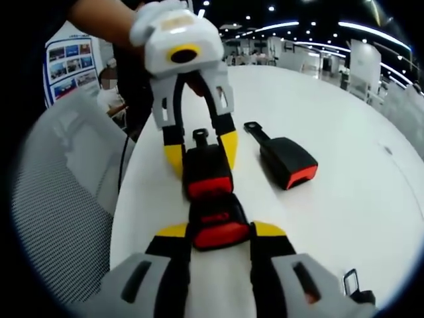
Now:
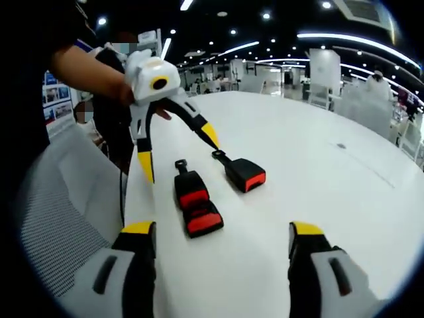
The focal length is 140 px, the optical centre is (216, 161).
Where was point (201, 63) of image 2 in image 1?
[237, 36]
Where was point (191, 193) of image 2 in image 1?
[207, 179]
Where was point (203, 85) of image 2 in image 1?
[238, 58]
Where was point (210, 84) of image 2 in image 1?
[246, 58]
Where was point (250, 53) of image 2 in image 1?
[288, 33]
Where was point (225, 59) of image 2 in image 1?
[263, 35]
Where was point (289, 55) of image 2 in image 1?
[329, 42]
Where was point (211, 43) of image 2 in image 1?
[247, 17]
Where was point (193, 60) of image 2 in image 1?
[229, 33]
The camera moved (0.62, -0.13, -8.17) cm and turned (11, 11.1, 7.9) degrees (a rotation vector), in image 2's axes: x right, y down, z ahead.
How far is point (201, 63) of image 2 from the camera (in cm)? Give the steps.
Match in image 1: (237, 36)
Lens distortion: too large to triangulate
Estimated depth ≈ 522.2 cm
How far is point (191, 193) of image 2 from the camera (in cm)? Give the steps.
Match in image 1: (207, 179)
Lens distortion: small
With the camera's turn undone = (207, 179) rotated by (-11, -11.1, -7.9) degrees = (183, 212)
Disparity in y = 212 - 193 = 19 px
Pixels from centre = 212 - 161 = 51 px
Depth = (focal length · move down - pixels from centre · move ahead) / disparity = (140 · (-0.13) - 51 · (-8.17)) / 19 = (-18.2 - (-416.67)) / 19 = 398.47 / 19 = 21.0 cm
